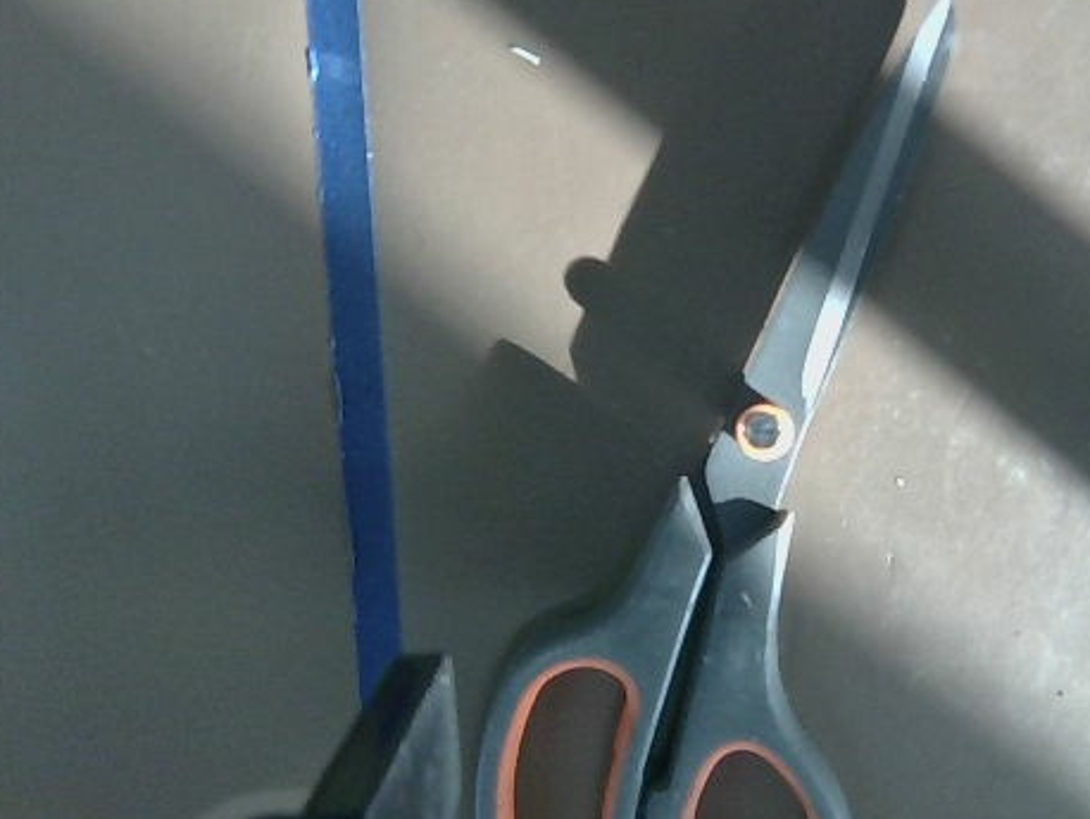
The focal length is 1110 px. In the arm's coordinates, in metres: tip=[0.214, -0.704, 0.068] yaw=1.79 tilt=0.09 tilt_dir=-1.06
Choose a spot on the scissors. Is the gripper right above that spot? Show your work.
Scissors: pixel (679, 648)
Going straight down, the gripper lands at: (797, 552)
Error right in the image: about -0.022 m
Error up in the image: about -0.018 m
Image right, in the arm's axes = (cos(yaw), sin(yaw)) = (cos(1.79), sin(1.79)) = (-0.217, 0.976)
Image up, in the arm's axes = (-sin(yaw), cos(yaw)) = (-0.976, -0.217)
Move = error right * image right + error up * image up = -0.022 * (-0.217, 0.976) + (-0.018) * (-0.976, -0.217) = (0.022, -0.018) m
Target = tip + move = (0.214, -0.704) + (0.022, -0.018) = (0.236, -0.722) m
Length of the move = sqrt(0.022^2 + (-0.018)^2) = 0.028 m
Lined up (within 0.02 m)? 0.028 >= 0.02, so no
